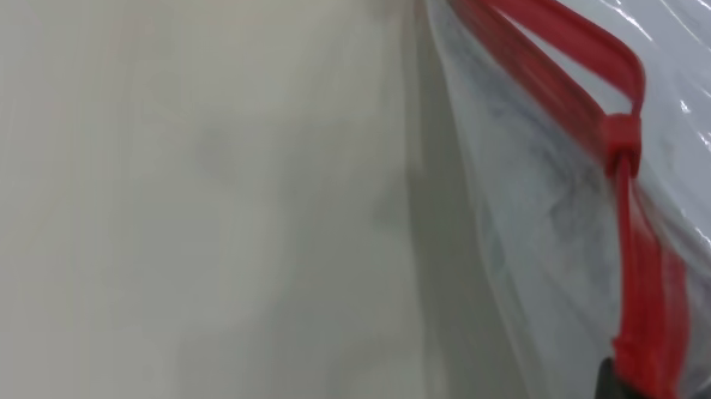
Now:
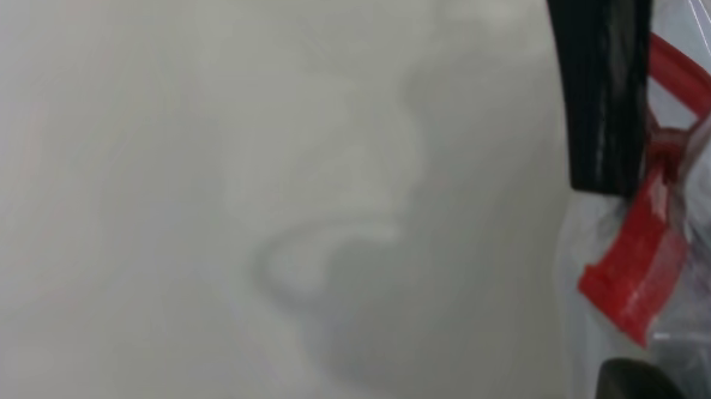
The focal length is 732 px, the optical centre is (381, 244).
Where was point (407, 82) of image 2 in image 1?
out of view
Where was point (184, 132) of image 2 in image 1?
out of view
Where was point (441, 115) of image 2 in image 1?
out of view
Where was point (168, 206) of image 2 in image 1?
out of view
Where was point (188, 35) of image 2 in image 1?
out of view
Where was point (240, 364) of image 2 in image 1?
[176, 143]
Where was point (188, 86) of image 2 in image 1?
out of view
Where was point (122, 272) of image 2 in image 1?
[46, 59]
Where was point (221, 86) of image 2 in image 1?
out of view
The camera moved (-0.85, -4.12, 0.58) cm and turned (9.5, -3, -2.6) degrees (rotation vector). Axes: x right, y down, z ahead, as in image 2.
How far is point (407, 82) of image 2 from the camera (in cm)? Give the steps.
Same point in image 1: out of view, so can't triangulate
Depth ≈ 35.9 cm
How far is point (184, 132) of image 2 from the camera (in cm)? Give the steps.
Same point in image 1: out of view, so can't triangulate
Depth ≈ 34.9 cm
